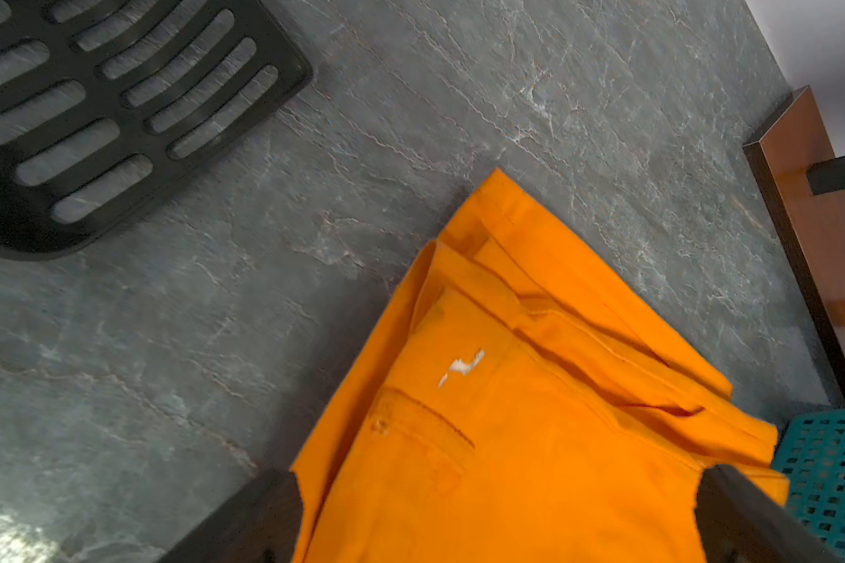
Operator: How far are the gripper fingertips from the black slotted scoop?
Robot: approximately 20.1 cm
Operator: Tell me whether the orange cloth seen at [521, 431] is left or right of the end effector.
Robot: right
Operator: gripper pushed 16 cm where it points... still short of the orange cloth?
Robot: nope
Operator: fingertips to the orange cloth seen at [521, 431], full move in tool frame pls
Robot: right 1.8 cm, then down 9.2 cm, then forward 9.4 cm
